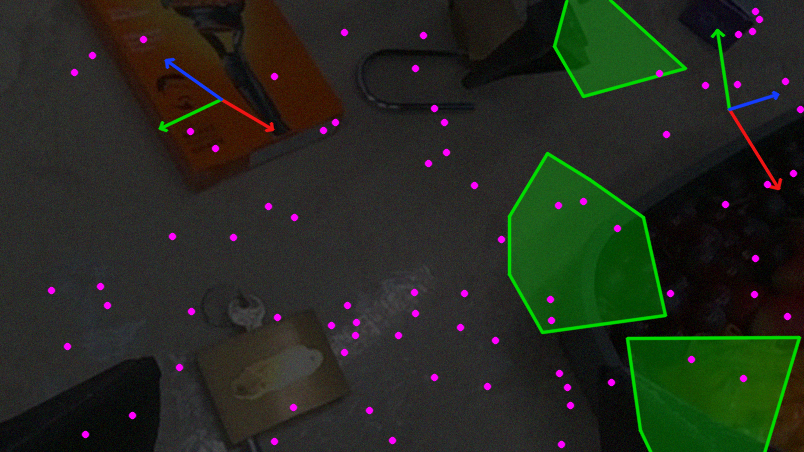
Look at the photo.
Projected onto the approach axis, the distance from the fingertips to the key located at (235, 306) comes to 16 centimetres.
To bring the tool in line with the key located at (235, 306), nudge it left.
